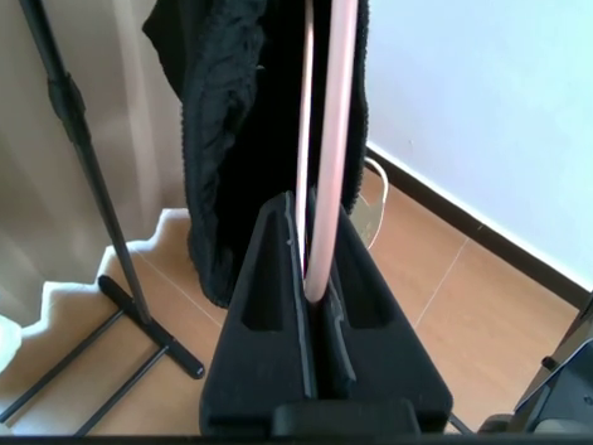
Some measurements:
The depth of the point at column 450, row 188 is 146.4 cm.
The depth of the point at column 30, row 378 is 101.1 cm.
The depth of the point at column 5, row 402 is 97.2 cm.
The depth of the point at column 390, row 71 is 132.0 cm.
The depth of the point at column 92, row 392 is 102.4 cm.
The depth of the point at column 113, row 375 is 105.6 cm.
The point at column 520, row 59 and the point at column 5, row 402 sit about 155.9 cm from each other.
The estimated depth of the point at column 520, row 59 from the camera is 108.4 cm.
